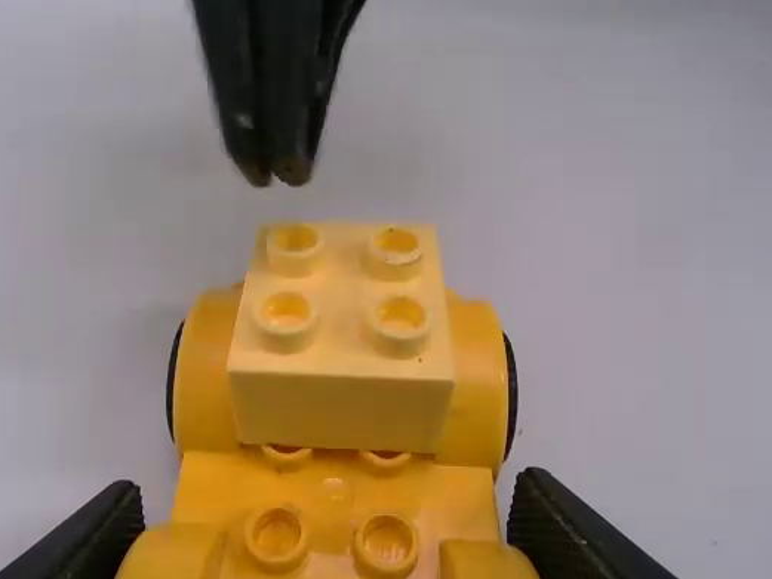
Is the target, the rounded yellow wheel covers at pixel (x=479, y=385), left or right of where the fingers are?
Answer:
right
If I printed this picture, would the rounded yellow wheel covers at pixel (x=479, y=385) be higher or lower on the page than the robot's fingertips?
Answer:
higher
